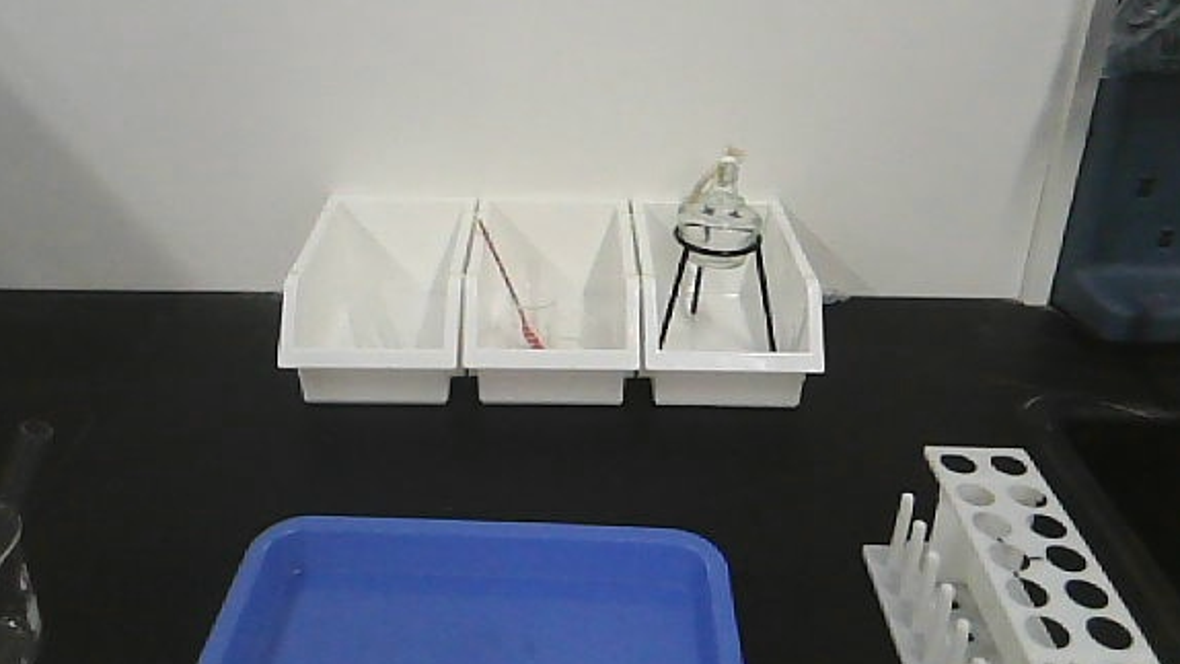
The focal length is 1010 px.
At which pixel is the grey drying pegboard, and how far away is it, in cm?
(1135, 262), 103.8 cm
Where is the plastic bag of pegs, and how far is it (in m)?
(1160, 13), 0.875 m
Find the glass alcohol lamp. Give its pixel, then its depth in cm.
(722, 235), 94.1 cm
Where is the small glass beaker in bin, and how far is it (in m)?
(535, 309), 1.044 m
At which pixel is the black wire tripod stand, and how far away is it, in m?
(685, 247), 1.047 m
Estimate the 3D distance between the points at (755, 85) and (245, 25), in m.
0.50
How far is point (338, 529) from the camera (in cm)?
72.8
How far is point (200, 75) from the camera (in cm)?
100.9
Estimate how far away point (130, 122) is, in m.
1.04
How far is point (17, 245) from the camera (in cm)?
109.3
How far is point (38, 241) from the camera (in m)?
1.09
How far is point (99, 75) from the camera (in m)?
1.02
